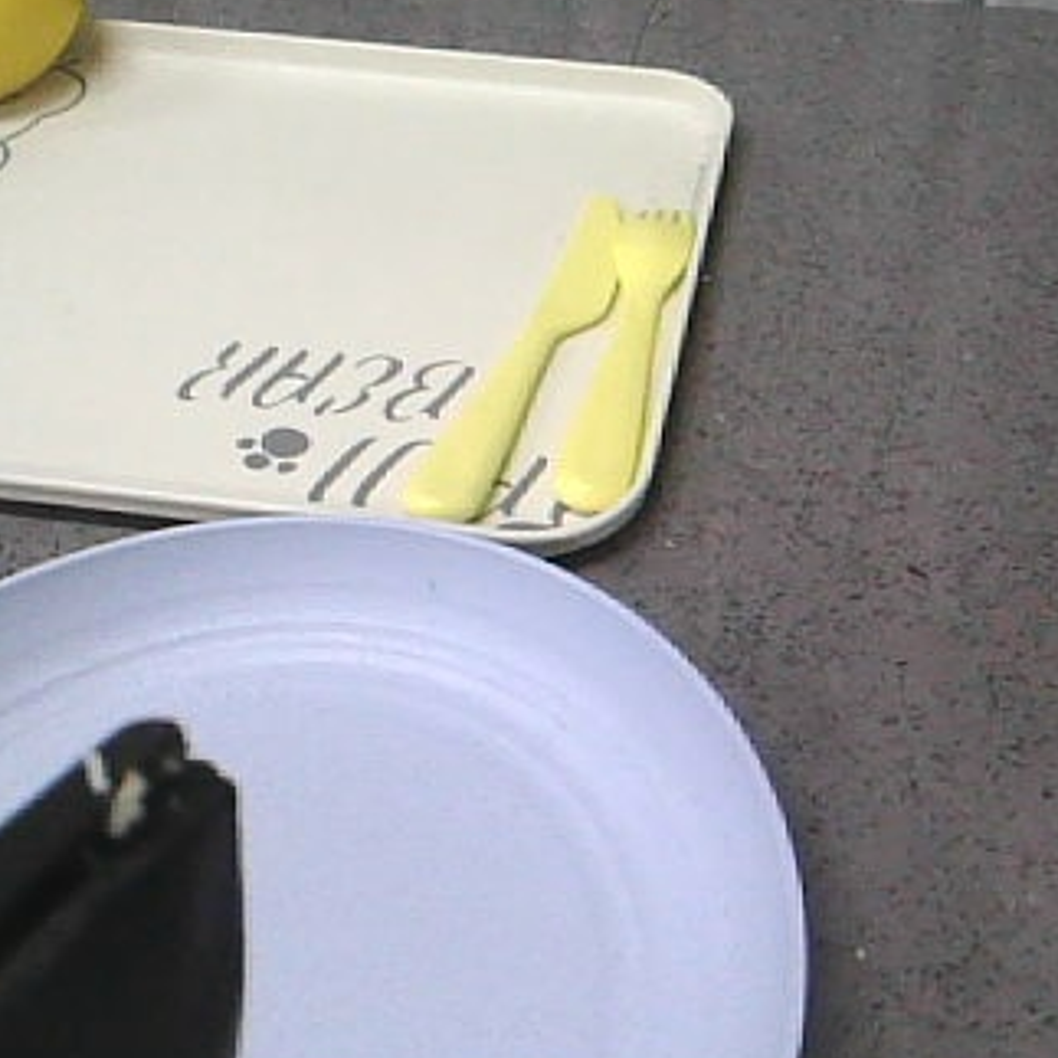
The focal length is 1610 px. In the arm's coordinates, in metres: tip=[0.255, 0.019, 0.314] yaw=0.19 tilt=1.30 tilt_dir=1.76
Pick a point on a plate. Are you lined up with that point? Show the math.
Plate: at (522, 886)
Spot straight below the gripper: below the image
Gap right in the image ~ -0.036 m
Gap up in the image ~ 0.139 m
Image right, in the arm's axes = (cos(yaw), sin(yaw)) = (cos(0.19), sin(0.19)) = (0.982, 0.189)
Image up, in the arm's axes = (-sin(yaw), cos(yaw)) = (-0.189, 0.982)
Move = gap right * image right + gap up * image up = -0.036 * (0.982, 0.189) + 0.139 * (-0.189, 0.982) = (-0.062, 0.130) m
Target = tip + move = (0.255, 0.019) + (-0.062, 0.130) = (0.193, 0.149) m
Length of the move = sqrt((-0.062)**2 + 0.130**2) = 0.144 m
Lined up (within 0.02 m)? 0.144 >= 0.02, so no
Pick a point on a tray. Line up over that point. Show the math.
Tray: at (194, 280)
Spot straight below the gripper: below the image
Gap right in the image ~ -0.157 m
Gap up in the image ~ 0.362 m
Image right, in the arm's axes = (cos(yaw), sin(yaw)) = (cos(0.19), sin(0.19)) = (0.982, 0.189)
Image up, in the arm's axes = (-sin(yaw), cos(yaw)) = (-0.189, 0.982)
Move = gap right * image right + gap up * image up = -0.157 * (0.982, 0.189) + 0.362 * (-0.189, 0.982) = (-0.223, 0.326) m
Target = tip + move = (0.255, 0.019) + (-0.223, 0.326) = (0.032, 0.345) m
Length of the move = sqrt((-0.223)**2 + 0.326**2) = 0.395 m
Already lined up (within 0.02 m)? 0.395 >= 0.02, so no
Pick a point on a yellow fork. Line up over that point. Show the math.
Yellow fork: at (653, 247)
Spot straight below the gripper: below the image
Gap right in the image ~ -0.010 m
Gap up in the image ~ 0.375 m
Image right, in the arm's axes = (cos(yaw), sin(yaw)) = (cos(0.19), sin(0.19)) = (0.982, 0.189)
Image up, in the arm's axes = (-sin(yaw), cos(yaw)) = (-0.189, 0.982)
Move = gap right * image right + gap up * image up = -0.010 * (0.982, 0.189) + 0.375 * (-0.189, 0.982) = (-0.081, 0.366) m
Target = tip + move = (0.255, 0.019) + (-0.081, 0.366) = (0.174, 0.385) m
Length of the move = sqrt((-0.081)**2 + 0.366**2) = 0.375 m
Already lined up (within 0.02 m)? 0.375 >= 0.02, so no
